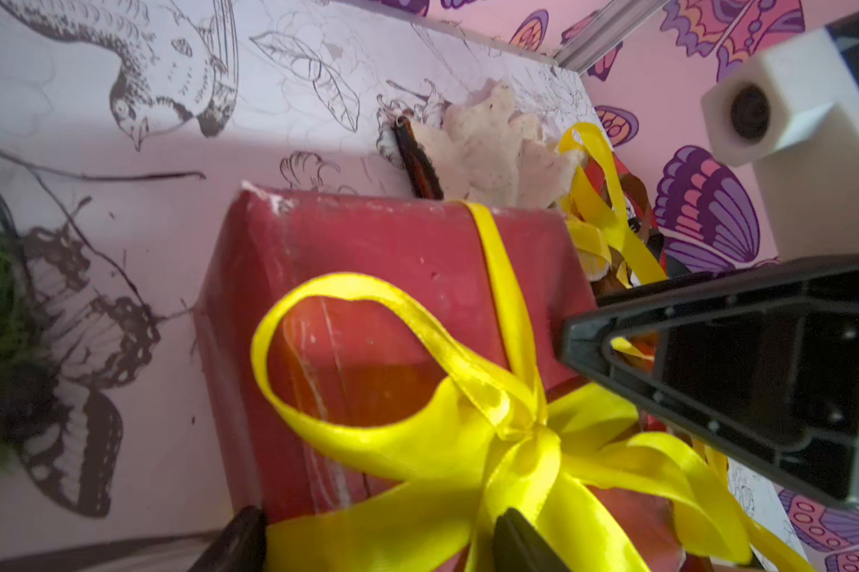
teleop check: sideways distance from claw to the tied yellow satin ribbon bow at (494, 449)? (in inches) right 1.1 in
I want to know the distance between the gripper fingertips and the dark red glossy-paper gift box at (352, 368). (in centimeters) 4.2 cm
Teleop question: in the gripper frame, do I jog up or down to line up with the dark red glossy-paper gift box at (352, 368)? up
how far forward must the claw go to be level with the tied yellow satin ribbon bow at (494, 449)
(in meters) 0.006 m
